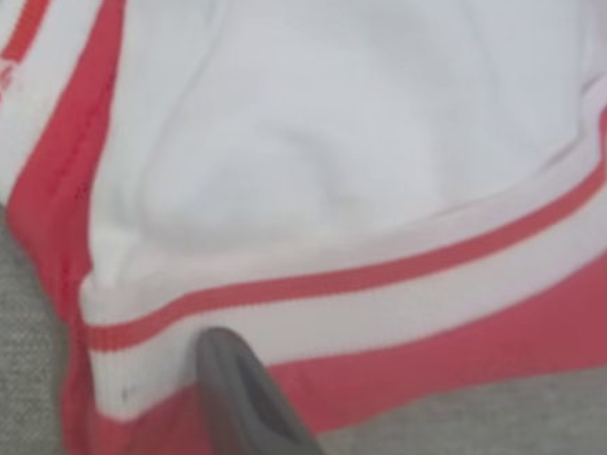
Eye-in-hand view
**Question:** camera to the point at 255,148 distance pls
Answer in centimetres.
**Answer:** 10.5 cm

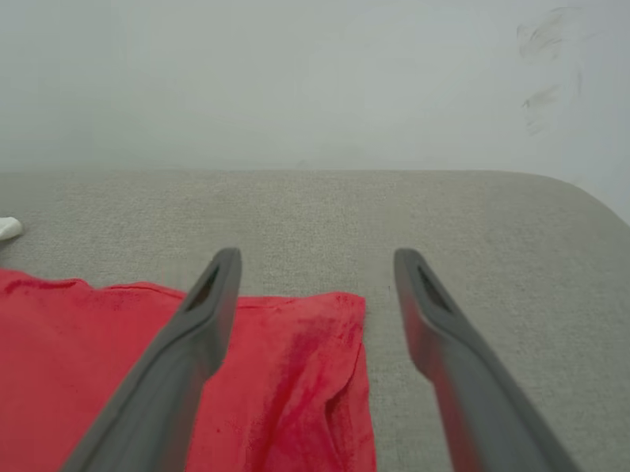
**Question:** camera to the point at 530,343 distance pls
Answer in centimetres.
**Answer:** 24.2 cm

